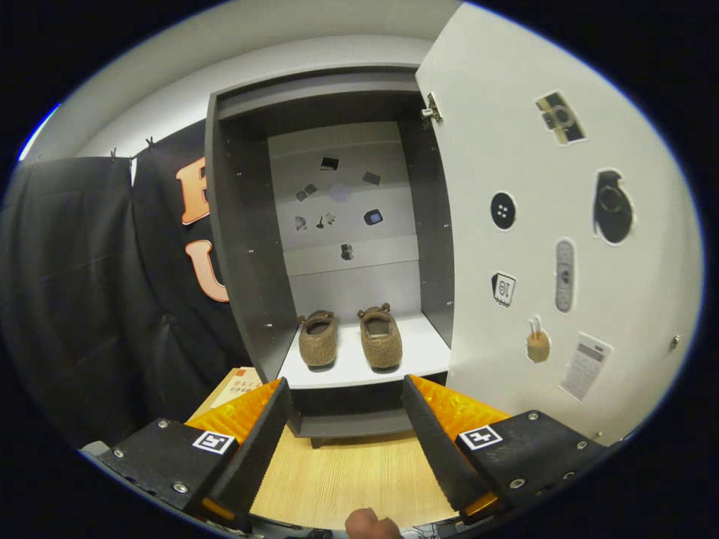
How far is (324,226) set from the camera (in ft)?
2.001

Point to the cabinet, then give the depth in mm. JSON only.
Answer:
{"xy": [247, 247], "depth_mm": 392}

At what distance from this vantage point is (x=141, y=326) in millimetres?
692

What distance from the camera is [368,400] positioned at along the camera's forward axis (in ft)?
1.698

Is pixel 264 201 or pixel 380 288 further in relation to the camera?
pixel 380 288

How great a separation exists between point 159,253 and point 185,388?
69.6cm

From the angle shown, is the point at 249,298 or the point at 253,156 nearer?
the point at 249,298

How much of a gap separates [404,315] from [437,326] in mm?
124

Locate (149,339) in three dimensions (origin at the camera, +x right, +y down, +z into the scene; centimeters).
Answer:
(-87.5, 32.8, 70.4)

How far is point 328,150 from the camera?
565 mm

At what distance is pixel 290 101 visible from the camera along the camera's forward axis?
0.997 ft

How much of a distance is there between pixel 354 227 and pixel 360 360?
366 mm

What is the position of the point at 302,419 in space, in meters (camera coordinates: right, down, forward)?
(-0.127, 0.397, 0.455)

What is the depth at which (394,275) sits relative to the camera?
0.639m

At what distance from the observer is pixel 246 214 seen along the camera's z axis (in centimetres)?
40.1

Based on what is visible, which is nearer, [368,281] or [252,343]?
[252,343]

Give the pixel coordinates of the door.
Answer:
[532,314]

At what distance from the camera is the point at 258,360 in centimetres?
34.8

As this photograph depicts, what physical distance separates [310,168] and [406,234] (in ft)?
1.034
